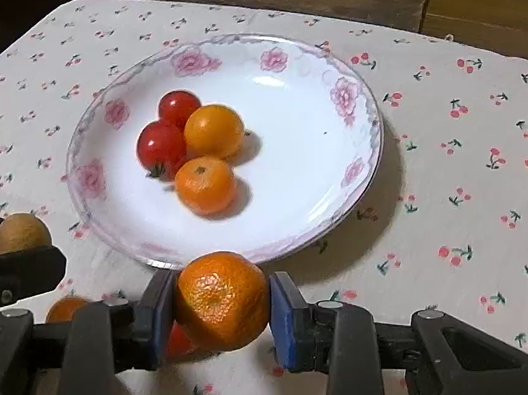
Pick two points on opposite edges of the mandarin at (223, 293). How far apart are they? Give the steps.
Physical size ≈ 3.1 cm
Opposite edges: (223, 252), (223, 351)
Size in pixels = 351 − 252 = 99 px
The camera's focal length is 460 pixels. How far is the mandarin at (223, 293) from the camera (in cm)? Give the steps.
Distance = focal length × physical size ÷ size in pixels = 460 × 3.1 ÷ 99 = 14.4 cm
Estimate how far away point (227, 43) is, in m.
0.327
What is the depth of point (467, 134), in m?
0.274
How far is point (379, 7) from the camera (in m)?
0.400
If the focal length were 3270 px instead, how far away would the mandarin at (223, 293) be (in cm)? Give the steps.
Distance = focal length × physical size ÷ size in pixels = 3270 × 3.1 ÷ 99 = 102.4 cm
